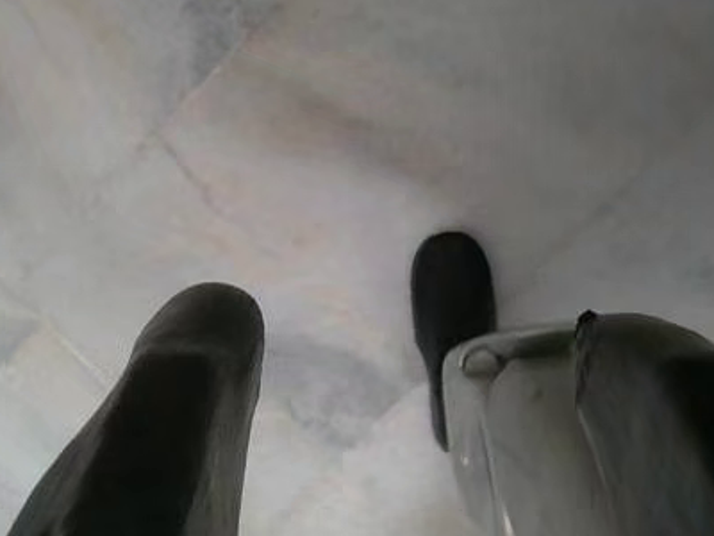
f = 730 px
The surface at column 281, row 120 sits 63.4cm from the camera.
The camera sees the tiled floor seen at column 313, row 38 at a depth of 62.8cm.
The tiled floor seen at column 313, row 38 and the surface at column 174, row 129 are 14.7cm apart.
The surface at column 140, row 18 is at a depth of 63.3cm.
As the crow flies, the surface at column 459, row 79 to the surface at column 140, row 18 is 28.8cm.
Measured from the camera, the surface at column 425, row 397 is 65.1cm away.
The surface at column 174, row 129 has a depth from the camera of 63.9cm.
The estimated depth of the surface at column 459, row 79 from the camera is 62.6cm.
